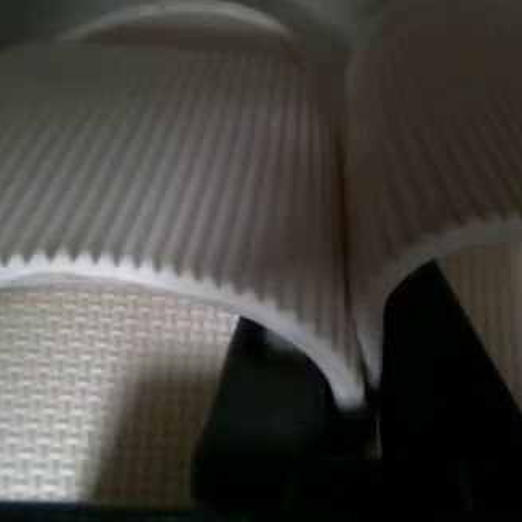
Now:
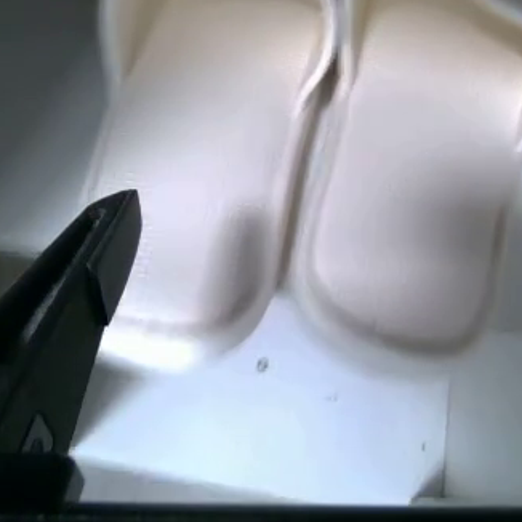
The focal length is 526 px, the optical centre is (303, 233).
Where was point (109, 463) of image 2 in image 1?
out of view
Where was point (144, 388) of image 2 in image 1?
out of view
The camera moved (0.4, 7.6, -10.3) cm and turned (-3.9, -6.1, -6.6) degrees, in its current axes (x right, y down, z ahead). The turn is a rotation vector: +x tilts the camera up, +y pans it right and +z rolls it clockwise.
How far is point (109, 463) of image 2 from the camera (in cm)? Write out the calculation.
Match in image 1: out of view, so can't triangulate
Estimated depth ≈ 33.4 cm
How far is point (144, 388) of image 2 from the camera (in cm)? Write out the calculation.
Match in image 1: out of view, so can't triangulate
Estimated depth ≈ 35.0 cm
